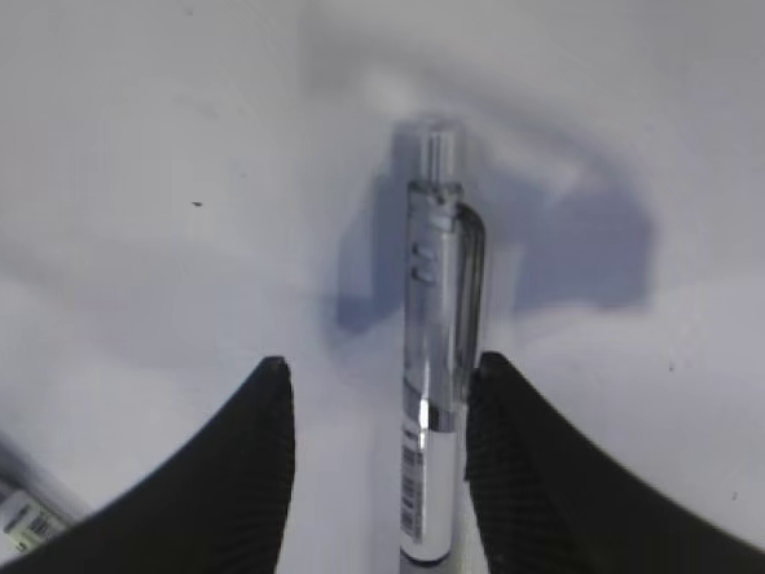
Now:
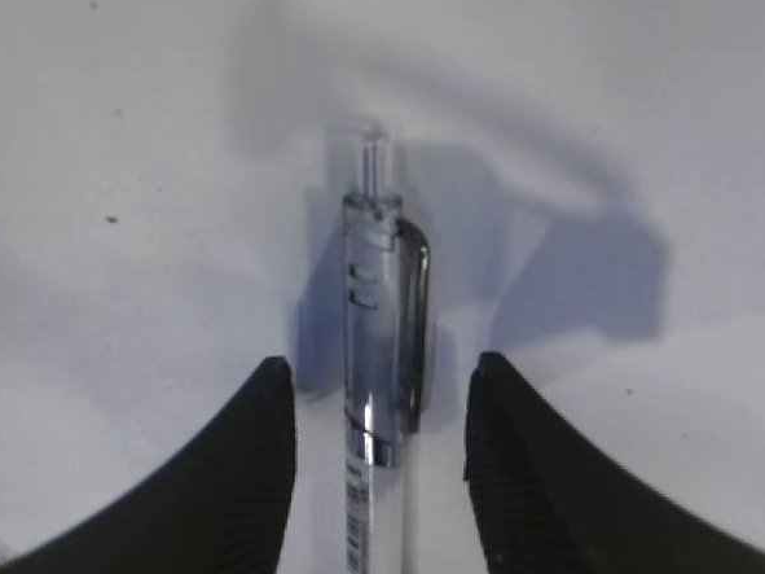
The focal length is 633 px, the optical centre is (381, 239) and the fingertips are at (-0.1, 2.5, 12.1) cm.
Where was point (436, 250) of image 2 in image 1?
[491, 232]
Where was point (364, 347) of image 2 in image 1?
[423, 319]
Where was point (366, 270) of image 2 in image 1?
[428, 249]
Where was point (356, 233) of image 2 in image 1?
[419, 216]
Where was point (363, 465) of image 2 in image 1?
[419, 430]
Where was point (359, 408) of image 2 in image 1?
[417, 376]
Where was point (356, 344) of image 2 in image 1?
[416, 316]
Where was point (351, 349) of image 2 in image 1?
[411, 321]
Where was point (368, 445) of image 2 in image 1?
[424, 411]
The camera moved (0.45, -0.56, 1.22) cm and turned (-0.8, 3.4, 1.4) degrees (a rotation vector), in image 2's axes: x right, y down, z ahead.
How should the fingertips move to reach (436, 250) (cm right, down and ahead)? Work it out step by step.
In image 1: (491, 232)
Lens distortion: small
Corrected for the turn = (491, 232) rotated by (0.8, -3.4, -1.4) degrees = (452, 221)
Shift in y = 221 - 250 = -29 px
Pixels from centre = 221 - 239 = -18 px
Depth = (focal length * move down - pixels from centre * move ahead) / shift = (633 * (-0.56) - (-18) * 1.22) / (-29) = (-354.48 - (-21.96)) / (-29) = -332.52 / (-29) = 11.5 cm
Right of the camera = (x - centre x) * depth / focal length = (436 - 381) * 11.5 / 633 = 1.0 cm
Down from the camera = (y - centre y) * depth / focal length = (250 - 239) * 11.5 / 633 = 0.2 cm
Offset = (right, down, depth) - fingertips = (1.0, 0.2, 11.5) - (-0.1, 2.5, 12.1) = (1.1, -2.3, -0.6) cm
Between the fingers? no
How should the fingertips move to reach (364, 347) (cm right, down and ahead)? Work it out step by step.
In image 1: (423, 319)
Lens distortion: small
Corrected for the turn = (423, 319) rotated by (0.8, -3.4, -1.4) degrees = (387, 309)
Shift in y = 309 - 347 = -38 px
Pixels from centre = 309 - 239 = 70 px
Depth = (focal length * move down - pixels from centre * move ahead) / shift = (633 * (-0.56) - 70 * 1.22) / (-38) = (-354.48 - 85.4) / (-38) = -439.88 / (-38) = 11.6 cm
Right of the camera = (x - centre x) * depth / focal length = (364 - 381) * 11.6 / 633 = -0.3 cm
Down from the camera = (y - centre y) * depth / focal length = (347 - 239) * 11.6 / 633 = 2.0 cm
Offset = (right, down, depth) - fingertips = (-0.3, 2.0, 11.6) - (-0.1, 2.5, 12.1) = (-0.2, -0.5, -0.5) cm
Between the fingers? yes
